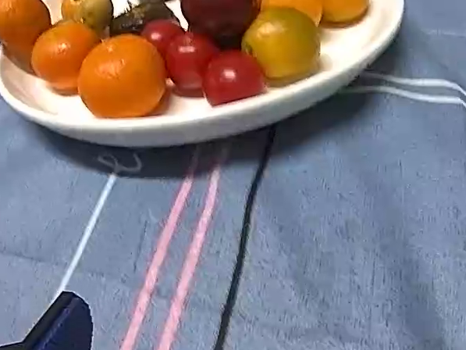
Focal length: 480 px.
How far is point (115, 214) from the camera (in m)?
0.207
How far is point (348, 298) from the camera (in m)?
0.167
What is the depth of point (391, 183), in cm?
20.4
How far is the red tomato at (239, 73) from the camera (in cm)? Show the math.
Physical size ≈ 2.8 cm
Edges: (203, 82), (260, 68)
Apparent size = sqrt((260 - 203)^2 + (82 - 68)^2) = 59 px
Distance = focal length * physical size / apparent size = 480 * 2.8 / 59 = 22.8 cm
